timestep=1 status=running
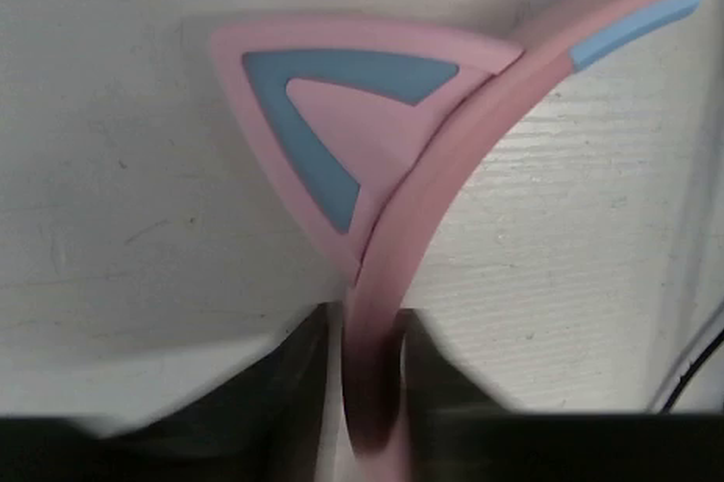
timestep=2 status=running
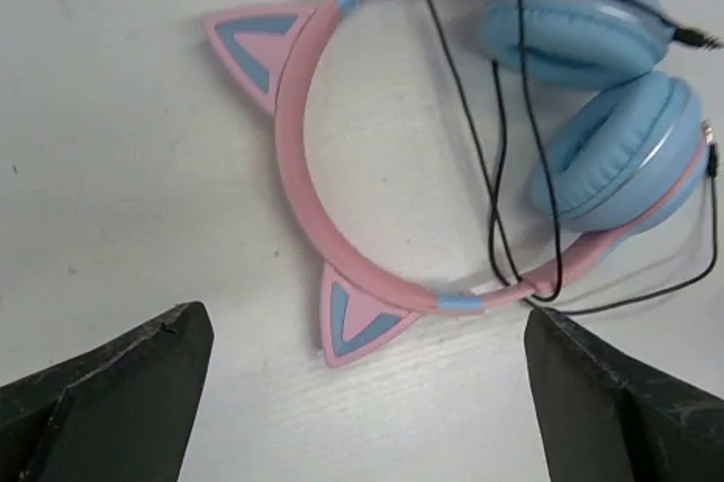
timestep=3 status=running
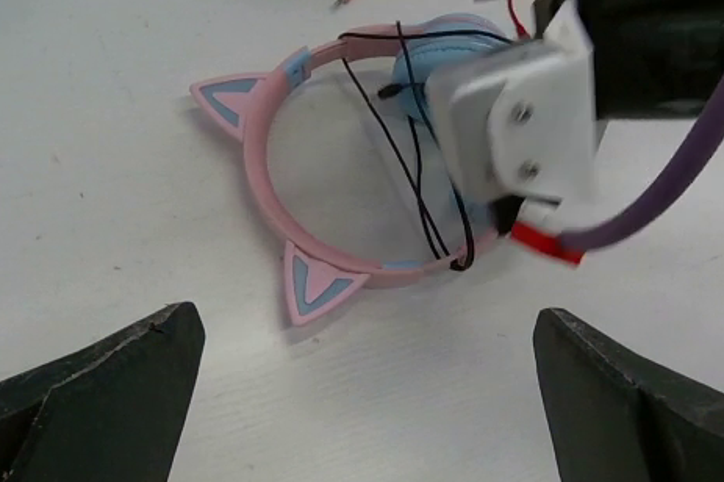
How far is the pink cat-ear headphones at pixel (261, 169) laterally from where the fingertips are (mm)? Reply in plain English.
The arm's lateral step to align the jaws with the pink cat-ear headphones at pixel (261, 169) is 74 millimeters left.

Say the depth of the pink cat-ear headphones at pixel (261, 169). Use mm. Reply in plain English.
The camera depth at the pink cat-ear headphones at pixel (261, 169) is 381 millimeters.

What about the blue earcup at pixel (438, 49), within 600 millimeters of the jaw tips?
yes

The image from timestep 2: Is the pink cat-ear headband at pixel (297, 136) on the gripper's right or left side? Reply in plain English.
Relative to my fingers, the pink cat-ear headband at pixel (297, 136) is on my left.

